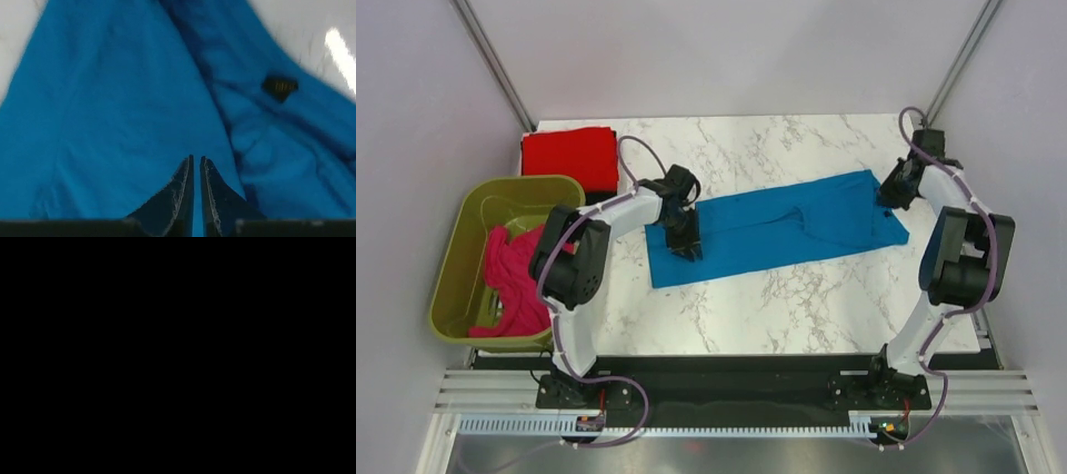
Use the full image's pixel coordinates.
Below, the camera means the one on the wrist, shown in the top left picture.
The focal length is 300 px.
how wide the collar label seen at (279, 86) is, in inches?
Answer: 0.7in
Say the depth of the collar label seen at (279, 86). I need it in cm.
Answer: 17.8cm
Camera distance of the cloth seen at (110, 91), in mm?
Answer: 215mm
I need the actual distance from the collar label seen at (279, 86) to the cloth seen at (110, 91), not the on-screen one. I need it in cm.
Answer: 11.7cm
